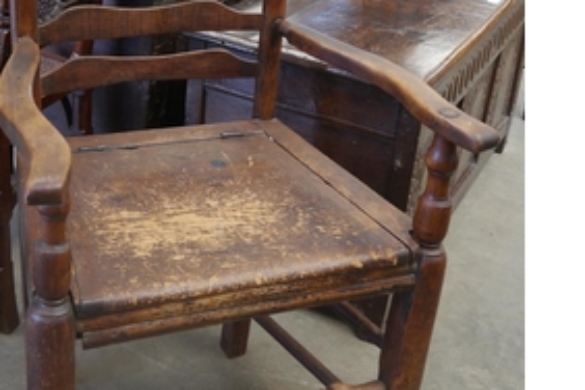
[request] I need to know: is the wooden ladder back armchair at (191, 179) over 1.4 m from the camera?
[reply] Yes.
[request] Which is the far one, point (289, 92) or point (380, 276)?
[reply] Point (289, 92).
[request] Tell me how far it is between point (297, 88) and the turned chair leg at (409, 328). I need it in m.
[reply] 0.6 m.
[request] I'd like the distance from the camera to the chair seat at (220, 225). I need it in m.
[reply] 1.7 m.
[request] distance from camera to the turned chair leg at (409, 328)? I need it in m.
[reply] 1.7 m.
